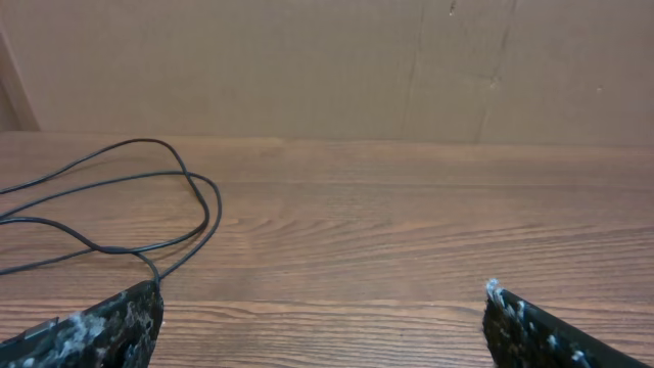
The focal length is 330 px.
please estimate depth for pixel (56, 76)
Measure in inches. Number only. 22.2
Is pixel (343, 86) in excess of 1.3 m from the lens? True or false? false
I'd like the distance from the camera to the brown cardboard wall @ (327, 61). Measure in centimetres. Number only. 56.1
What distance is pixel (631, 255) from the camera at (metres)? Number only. 0.370
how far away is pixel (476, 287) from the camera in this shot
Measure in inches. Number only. 12.7
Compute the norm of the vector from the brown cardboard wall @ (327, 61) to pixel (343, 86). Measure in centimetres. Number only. 5.0
